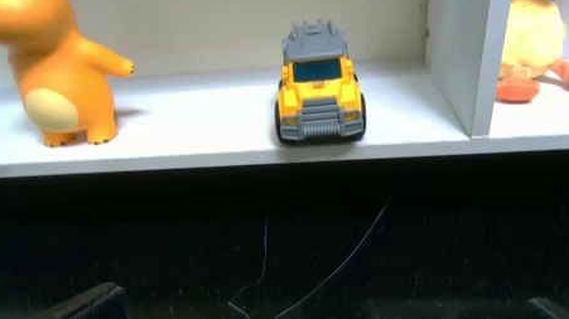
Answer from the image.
Input: Determine whether the toy at (319, 110) is narrower than 100 millimeters. Reply YES or NO.
Output: YES
Input: What is the real-world size of the toy at (319, 110) at its longest, in millimeters? No need to be exact. Leave out the unit.
Output: 81
